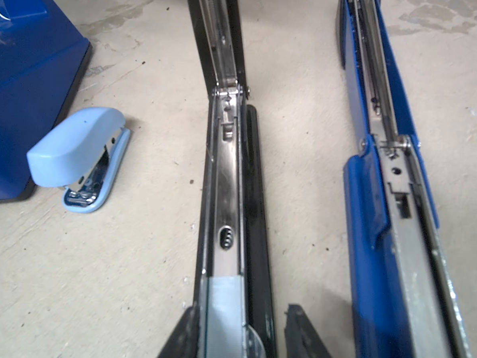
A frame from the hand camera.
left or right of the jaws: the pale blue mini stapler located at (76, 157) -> left
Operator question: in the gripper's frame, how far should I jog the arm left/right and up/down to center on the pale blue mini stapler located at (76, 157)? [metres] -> 0.085 to the left; 0.030 up
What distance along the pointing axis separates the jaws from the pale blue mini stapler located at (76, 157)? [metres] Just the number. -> 0.068
